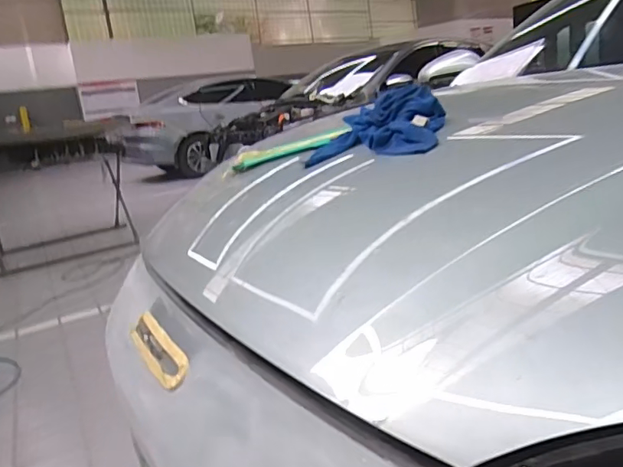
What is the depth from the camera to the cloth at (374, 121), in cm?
84.3
